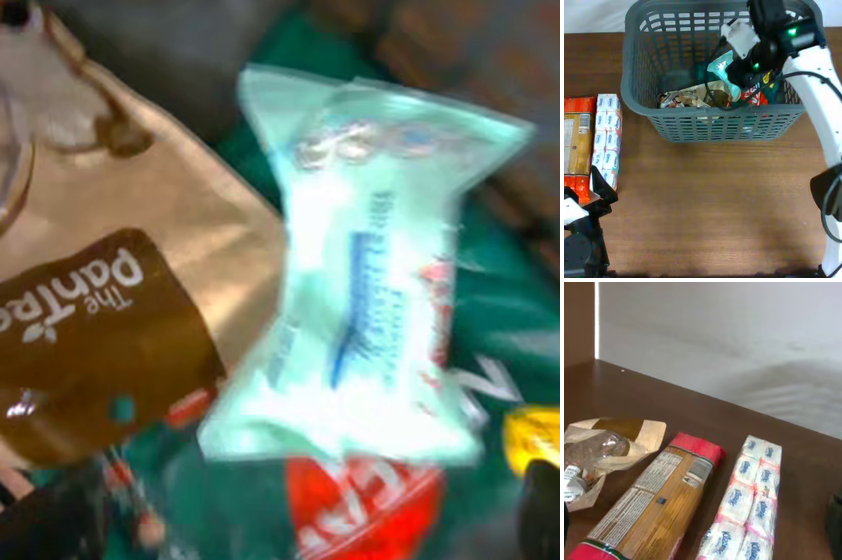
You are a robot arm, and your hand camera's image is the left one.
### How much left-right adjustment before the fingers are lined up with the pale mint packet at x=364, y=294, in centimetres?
right: 1.4cm

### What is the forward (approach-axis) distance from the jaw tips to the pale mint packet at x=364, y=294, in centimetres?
7.3cm

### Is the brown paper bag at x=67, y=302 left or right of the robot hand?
left

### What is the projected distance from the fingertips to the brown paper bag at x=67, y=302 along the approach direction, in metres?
0.084m

